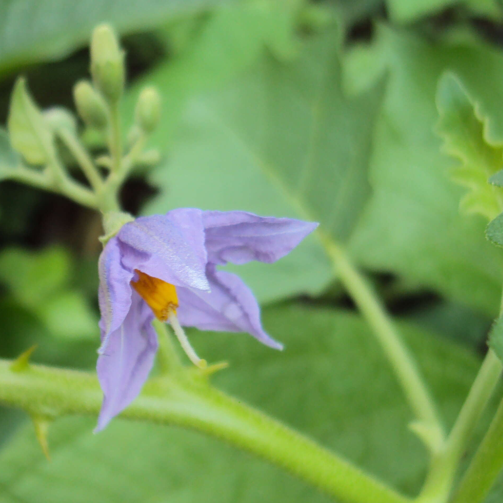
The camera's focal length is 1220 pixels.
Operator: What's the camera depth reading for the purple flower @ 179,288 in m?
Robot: Seen from the camera, the purple flower @ 179,288 lies at a depth of 0.132 metres.
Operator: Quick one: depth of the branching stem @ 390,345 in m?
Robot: Measured from the camera, the branching stem @ 390,345 is 0.167 metres away.
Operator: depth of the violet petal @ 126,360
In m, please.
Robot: The estimated depth of the violet petal @ 126,360 from the camera is 0.126 metres.
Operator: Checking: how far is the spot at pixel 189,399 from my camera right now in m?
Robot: The depth of the spot at pixel 189,399 is 0.133 metres.
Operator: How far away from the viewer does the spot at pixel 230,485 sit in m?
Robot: The distance between the lens and the spot at pixel 230,485 is 0.175 metres.
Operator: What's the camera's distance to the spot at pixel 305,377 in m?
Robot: From where the picture was taken, the spot at pixel 305,377 is about 0.185 metres away.
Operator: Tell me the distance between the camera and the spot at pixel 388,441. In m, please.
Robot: The spot at pixel 388,441 lies at roughly 0.180 metres from the camera.
